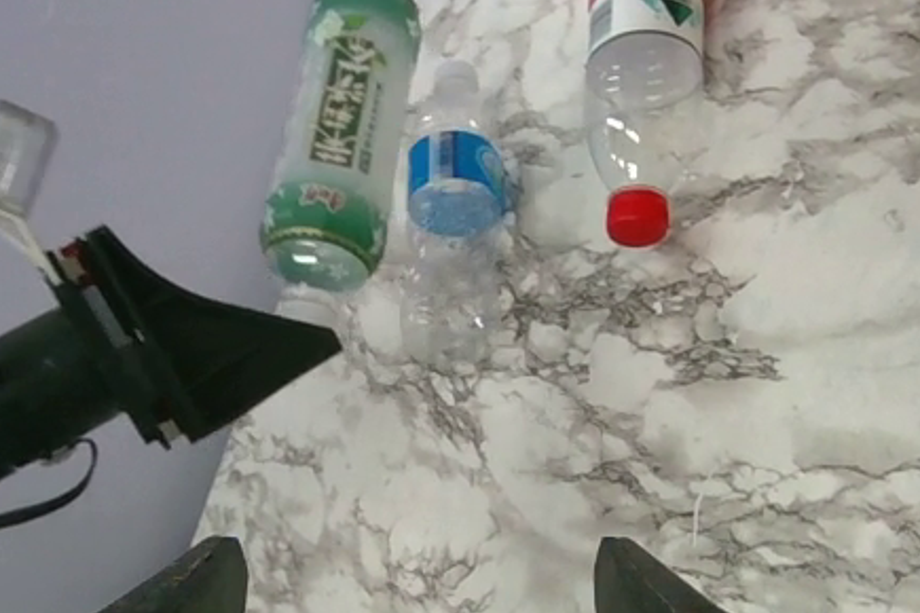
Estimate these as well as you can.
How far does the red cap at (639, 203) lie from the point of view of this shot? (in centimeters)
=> 46.7
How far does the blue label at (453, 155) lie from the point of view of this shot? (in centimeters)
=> 58.7
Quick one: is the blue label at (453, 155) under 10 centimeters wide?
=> yep
